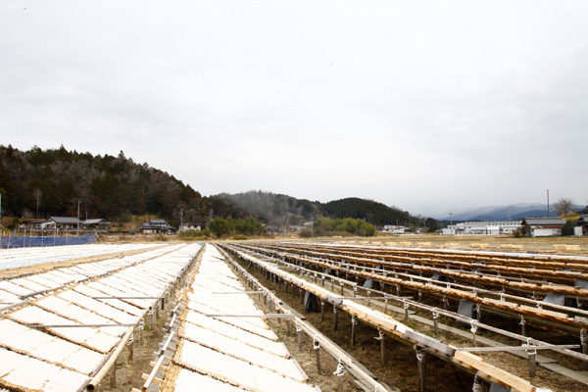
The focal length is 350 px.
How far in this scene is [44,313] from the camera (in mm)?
5570

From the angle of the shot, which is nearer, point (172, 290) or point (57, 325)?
point (57, 325)

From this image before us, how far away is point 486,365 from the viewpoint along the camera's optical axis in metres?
3.49

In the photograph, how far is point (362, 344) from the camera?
7969 millimetres

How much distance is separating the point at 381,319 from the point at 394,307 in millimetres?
4754

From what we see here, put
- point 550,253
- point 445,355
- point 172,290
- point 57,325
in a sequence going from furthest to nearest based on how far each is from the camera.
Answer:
point 550,253, point 172,290, point 57,325, point 445,355

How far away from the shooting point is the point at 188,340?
3.96 m

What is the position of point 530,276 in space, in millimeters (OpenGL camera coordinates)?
(6761, -2310, -10109)

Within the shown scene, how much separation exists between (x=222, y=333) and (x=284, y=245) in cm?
3657

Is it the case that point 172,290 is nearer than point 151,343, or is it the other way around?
point 151,343

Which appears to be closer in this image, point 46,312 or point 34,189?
point 46,312

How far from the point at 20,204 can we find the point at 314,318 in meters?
90.2

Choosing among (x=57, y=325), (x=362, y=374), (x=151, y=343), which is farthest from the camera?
(x=151, y=343)

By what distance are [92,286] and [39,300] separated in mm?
1970

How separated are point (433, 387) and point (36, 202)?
9202 centimetres

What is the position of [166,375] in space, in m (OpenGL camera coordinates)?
(-1.11, -1.55, -3.06)

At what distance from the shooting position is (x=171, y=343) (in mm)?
3885

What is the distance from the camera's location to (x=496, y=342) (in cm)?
661

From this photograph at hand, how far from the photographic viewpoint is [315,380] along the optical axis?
5340mm

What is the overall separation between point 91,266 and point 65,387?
30.6ft

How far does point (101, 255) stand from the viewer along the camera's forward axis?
71.5 ft

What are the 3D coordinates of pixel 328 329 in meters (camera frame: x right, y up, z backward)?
(0.92, -3.53, -9.34)

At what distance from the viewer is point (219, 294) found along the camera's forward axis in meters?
7.79
